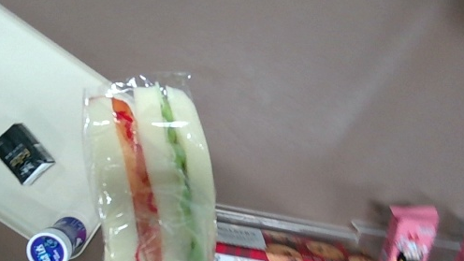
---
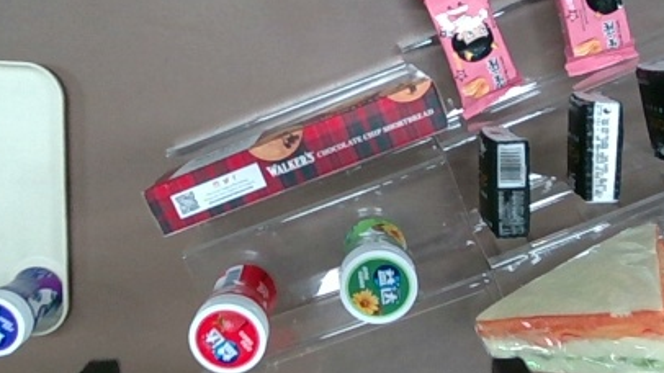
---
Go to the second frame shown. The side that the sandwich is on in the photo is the right.
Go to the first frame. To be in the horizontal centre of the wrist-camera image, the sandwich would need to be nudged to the right.
